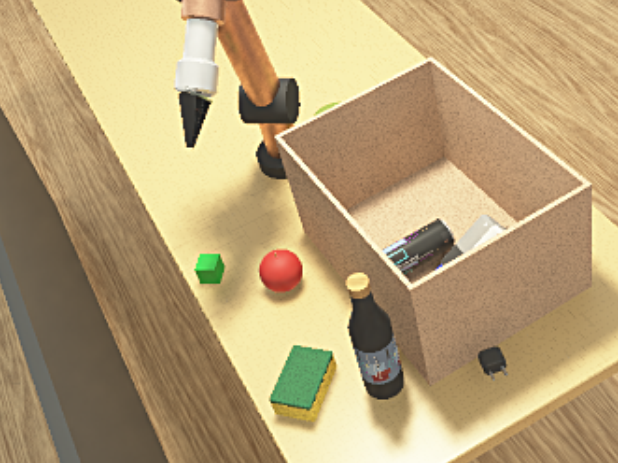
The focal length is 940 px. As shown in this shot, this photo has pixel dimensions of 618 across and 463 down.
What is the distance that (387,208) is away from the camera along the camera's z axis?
5.355 feet

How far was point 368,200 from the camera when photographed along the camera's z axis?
65.14 inches

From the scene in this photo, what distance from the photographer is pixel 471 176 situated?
1.62 metres

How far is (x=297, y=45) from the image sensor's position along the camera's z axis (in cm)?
203.4

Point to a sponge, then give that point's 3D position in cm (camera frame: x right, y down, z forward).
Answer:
(303, 383), at (-0.7, 22.0, 137.2)

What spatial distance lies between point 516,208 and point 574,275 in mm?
180

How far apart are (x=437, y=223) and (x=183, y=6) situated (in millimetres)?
522

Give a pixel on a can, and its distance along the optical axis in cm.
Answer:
[421,245], 149.1 cm

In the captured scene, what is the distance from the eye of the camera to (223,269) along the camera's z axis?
1.61 m

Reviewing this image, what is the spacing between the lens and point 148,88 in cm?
203.7

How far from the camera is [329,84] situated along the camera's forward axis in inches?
75.37

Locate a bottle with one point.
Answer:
(374, 342)

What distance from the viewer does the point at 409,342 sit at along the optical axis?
1.35 m

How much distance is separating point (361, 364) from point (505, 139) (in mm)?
415

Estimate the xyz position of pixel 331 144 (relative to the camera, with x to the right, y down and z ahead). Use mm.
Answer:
(38, -144, 1544)

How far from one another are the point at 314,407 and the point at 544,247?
0.40 metres

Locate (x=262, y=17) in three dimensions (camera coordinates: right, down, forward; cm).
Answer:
(-10.6, -49.0, 214.0)
